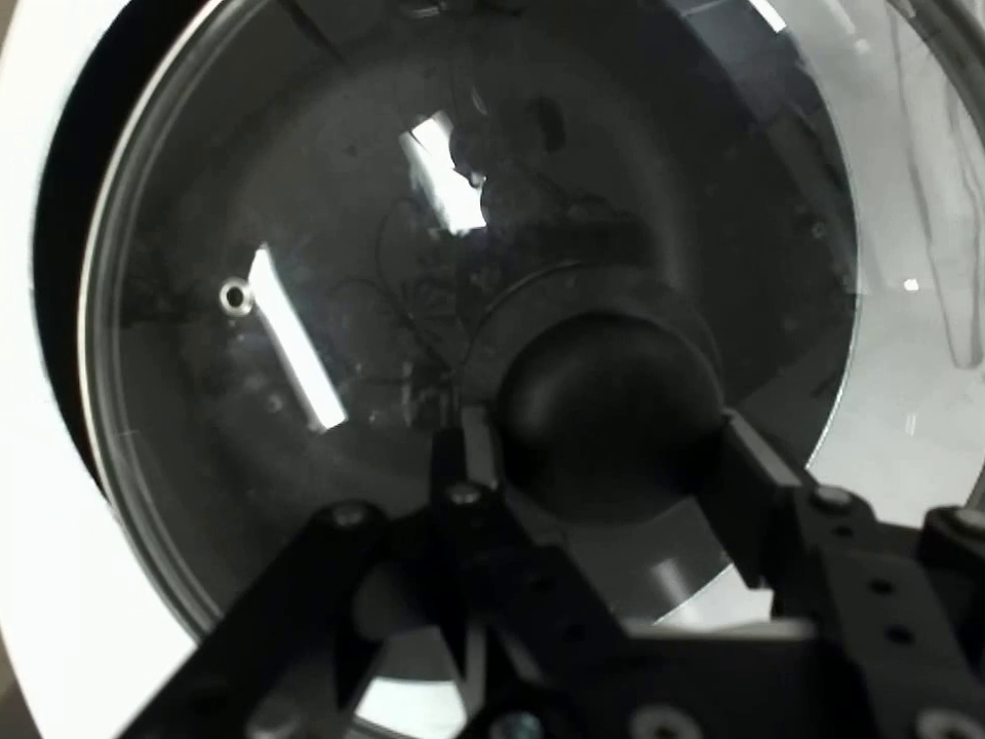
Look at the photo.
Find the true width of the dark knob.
42 millimeters
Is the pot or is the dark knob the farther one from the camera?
The pot
